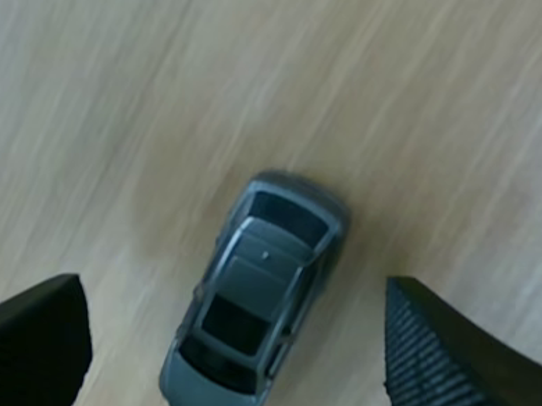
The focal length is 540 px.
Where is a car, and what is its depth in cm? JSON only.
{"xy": [285, 228], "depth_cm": 11.8}
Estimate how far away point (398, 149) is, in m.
0.131
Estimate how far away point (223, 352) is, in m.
0.124
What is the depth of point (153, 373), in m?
0.152
